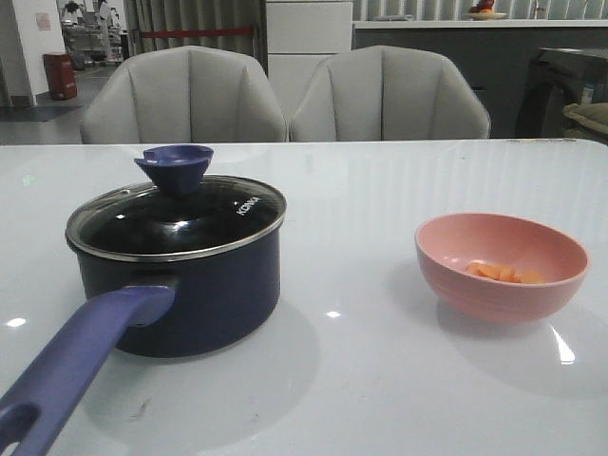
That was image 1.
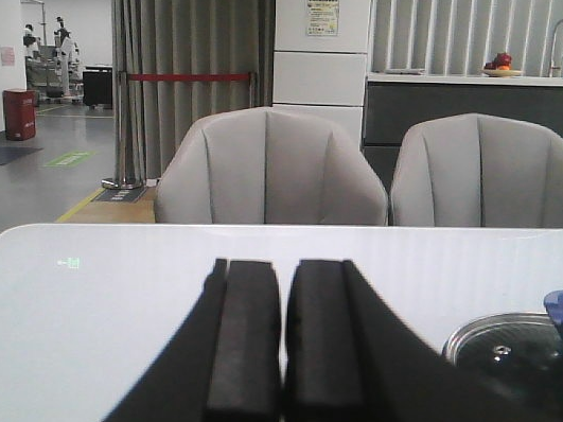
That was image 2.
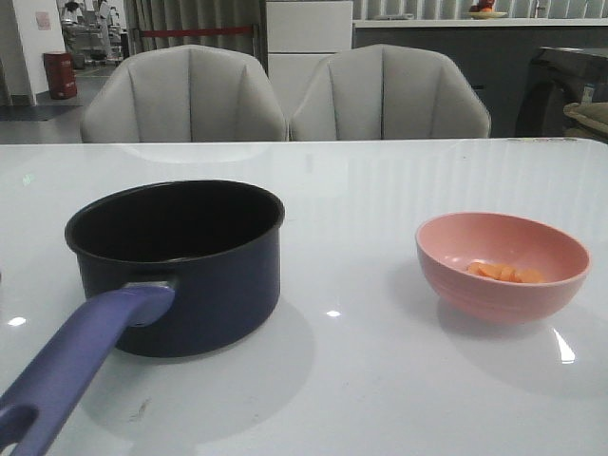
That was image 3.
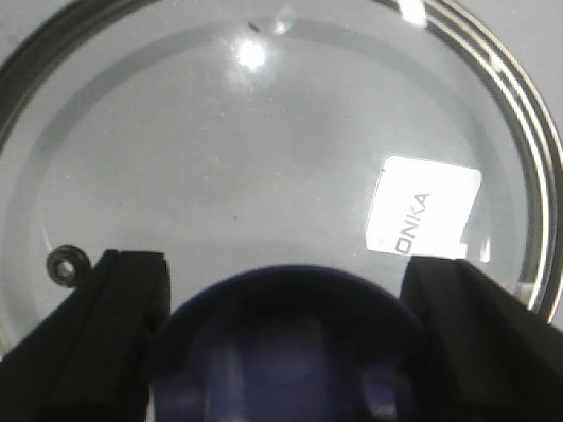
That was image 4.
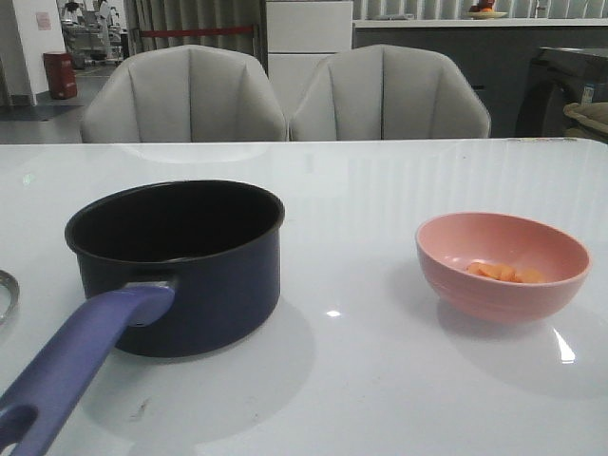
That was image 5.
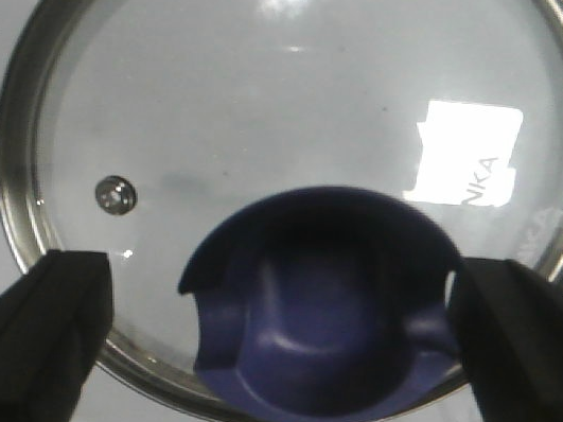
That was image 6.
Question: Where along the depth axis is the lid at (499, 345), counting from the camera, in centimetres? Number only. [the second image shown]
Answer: 39

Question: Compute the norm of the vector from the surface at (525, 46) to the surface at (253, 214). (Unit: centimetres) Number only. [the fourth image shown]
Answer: 10

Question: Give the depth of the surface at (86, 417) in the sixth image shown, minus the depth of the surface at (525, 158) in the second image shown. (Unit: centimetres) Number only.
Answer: -99

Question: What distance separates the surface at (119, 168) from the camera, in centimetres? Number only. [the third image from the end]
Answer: 16

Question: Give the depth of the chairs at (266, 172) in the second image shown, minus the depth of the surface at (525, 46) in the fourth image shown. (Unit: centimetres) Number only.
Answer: 102

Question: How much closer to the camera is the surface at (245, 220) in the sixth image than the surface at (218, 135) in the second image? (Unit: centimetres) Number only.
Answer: 103

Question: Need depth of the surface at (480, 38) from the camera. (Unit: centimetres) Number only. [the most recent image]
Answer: 14

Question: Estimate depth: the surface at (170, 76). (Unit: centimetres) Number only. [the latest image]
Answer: 14

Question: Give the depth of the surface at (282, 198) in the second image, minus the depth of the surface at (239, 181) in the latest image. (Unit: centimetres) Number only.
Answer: 101

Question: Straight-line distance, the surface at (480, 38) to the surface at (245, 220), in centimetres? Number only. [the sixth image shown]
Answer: 9

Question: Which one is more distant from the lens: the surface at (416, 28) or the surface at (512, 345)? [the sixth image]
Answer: surface at (416, 28)

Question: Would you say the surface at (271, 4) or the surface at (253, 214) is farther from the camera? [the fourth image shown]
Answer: surface at (253, 214)

